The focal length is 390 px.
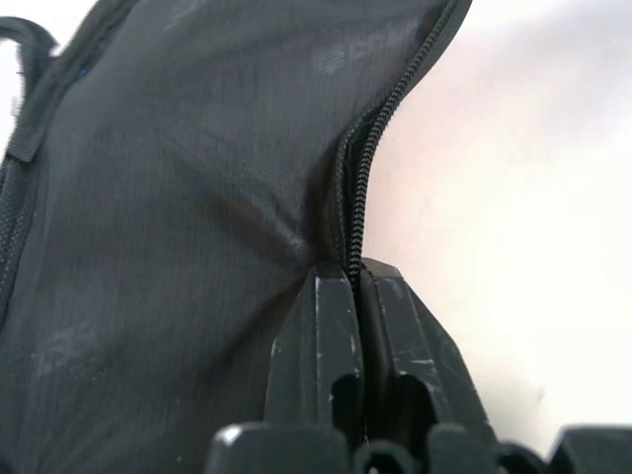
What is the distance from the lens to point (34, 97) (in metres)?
0.176

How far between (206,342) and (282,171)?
51mm

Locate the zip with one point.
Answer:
(353, 281)

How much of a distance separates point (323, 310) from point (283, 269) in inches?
1.42

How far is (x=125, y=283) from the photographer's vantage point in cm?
10.9

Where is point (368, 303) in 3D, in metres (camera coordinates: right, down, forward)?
(0.010, 0.012, 0.072)

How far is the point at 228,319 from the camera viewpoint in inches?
3.99

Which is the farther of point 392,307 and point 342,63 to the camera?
point 342,63

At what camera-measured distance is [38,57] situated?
0.194 metres

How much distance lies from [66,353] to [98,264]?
0.026m

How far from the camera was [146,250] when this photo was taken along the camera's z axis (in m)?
0.110

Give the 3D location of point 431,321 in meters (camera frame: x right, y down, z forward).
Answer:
(0.020, 0.015, 0.069)

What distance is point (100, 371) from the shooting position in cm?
10.2

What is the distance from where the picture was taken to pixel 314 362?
60 mm

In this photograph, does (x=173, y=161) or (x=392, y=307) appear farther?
(x=173, y=161)

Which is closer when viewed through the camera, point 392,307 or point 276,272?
point 392,307

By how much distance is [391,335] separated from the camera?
0.065 meters
